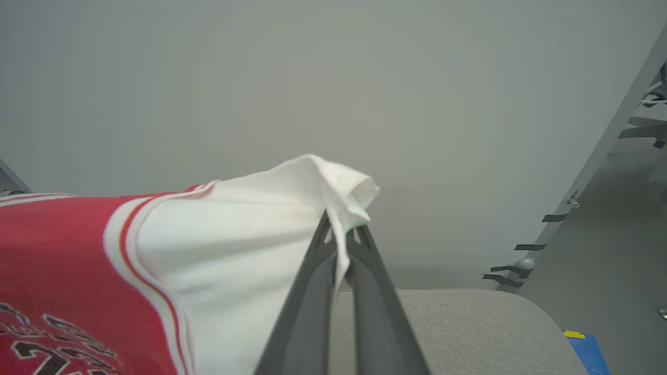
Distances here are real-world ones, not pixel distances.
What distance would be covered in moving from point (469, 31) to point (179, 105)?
0.420m

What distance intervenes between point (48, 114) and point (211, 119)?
0.285 meters

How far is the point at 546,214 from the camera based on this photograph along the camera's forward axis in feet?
1.691

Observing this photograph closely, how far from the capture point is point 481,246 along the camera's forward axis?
0.581 metres

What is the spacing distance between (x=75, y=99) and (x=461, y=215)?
71.0cm

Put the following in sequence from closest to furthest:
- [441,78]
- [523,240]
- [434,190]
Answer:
1. [441,78]
2. [434,190]
3. [523,240]

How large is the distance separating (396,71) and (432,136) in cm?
12.3

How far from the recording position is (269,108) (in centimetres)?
38.3

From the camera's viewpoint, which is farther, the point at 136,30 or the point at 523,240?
the point at 523,240

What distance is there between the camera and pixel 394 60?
34.4 cm

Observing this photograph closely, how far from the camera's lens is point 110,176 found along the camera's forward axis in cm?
47.7

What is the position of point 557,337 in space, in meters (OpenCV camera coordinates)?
(0.352, 0.238, 0.382)

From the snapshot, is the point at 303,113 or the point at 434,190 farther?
the point at 434,190

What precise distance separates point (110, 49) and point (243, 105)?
186 mm

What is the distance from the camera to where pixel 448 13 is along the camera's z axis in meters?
0.316

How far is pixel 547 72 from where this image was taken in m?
0.351

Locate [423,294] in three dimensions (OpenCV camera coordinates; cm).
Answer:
(15.5, 18.4, 43.1)

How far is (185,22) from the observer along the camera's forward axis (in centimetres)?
31.2

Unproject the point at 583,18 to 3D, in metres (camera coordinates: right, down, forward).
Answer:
(0.330, -0.221, 0.314)

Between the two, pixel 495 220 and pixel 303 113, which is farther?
pixel 495 220

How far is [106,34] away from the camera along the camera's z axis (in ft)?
1.052

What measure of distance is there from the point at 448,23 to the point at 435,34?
0.066ft

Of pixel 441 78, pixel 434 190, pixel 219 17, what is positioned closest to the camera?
pixel 219 17
